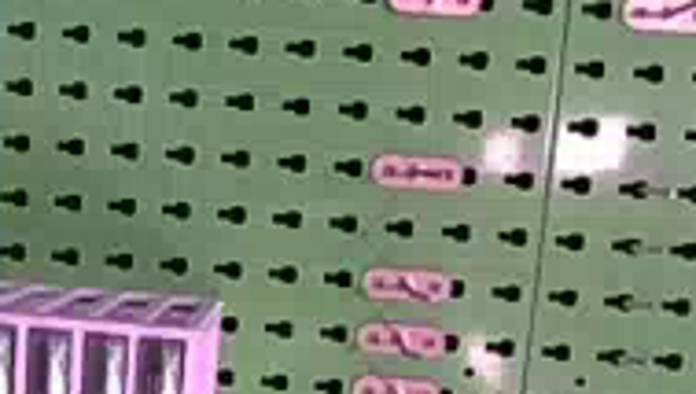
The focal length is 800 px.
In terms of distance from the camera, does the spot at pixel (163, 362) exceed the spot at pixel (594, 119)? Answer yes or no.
No.

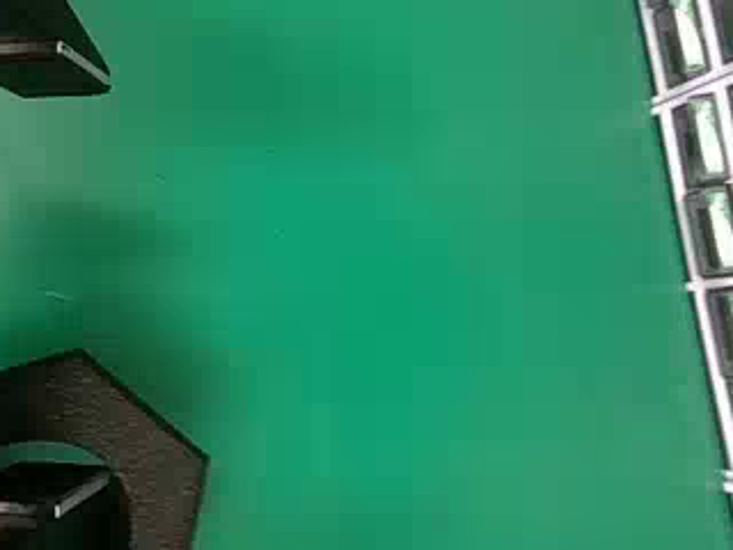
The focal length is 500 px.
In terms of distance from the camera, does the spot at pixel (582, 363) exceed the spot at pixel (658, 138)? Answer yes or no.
No.

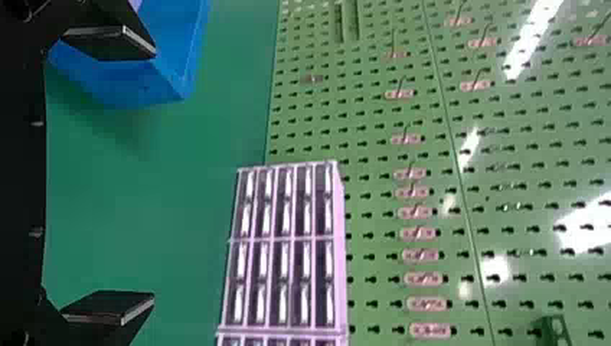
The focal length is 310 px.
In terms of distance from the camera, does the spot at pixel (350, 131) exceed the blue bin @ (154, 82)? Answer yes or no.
Yes.

